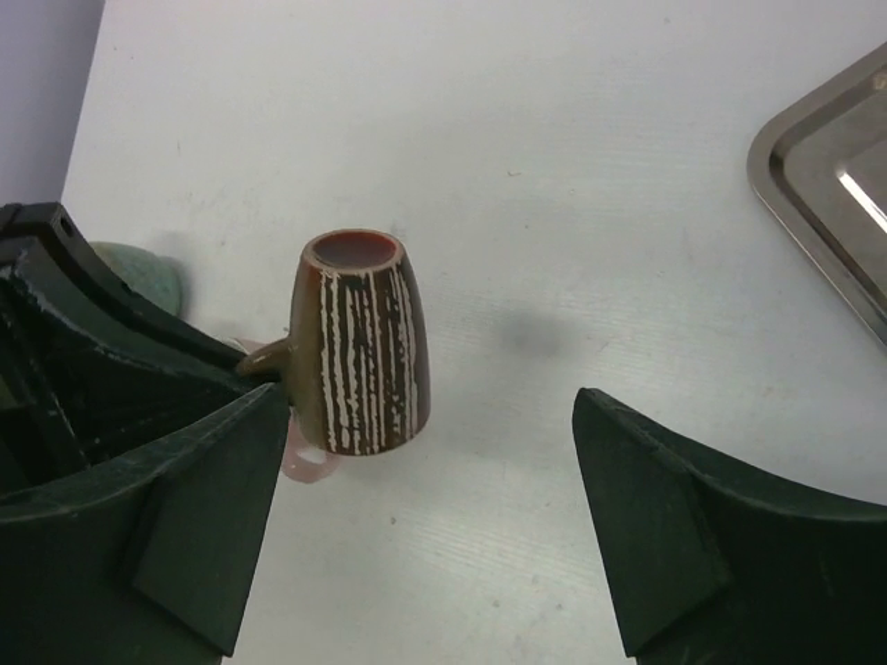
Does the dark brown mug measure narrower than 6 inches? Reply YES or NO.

YES

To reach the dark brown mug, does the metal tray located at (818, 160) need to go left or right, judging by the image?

Left

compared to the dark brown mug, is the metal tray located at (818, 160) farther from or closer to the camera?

Farther

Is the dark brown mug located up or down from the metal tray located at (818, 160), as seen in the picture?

Down

